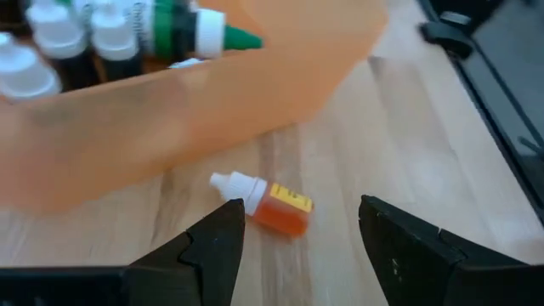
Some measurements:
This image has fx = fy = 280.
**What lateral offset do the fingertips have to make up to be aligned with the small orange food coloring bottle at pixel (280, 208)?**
0.3 inches to the left

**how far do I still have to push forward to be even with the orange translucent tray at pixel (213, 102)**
~0.5 inches

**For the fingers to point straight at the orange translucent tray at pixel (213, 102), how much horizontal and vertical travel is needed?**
1.3 inches to the left / 1.5 inches up

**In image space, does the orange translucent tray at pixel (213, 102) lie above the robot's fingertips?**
yes

